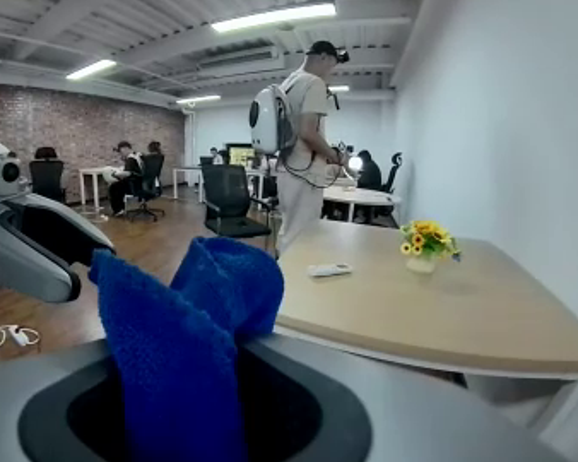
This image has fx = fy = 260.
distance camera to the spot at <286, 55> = 4.03 m
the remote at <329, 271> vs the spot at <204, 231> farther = the spot at <204, 231>
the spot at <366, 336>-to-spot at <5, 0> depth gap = 0.41 m
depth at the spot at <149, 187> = 3.50 m
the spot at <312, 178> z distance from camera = 1.61 m
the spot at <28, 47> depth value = 1.71 m
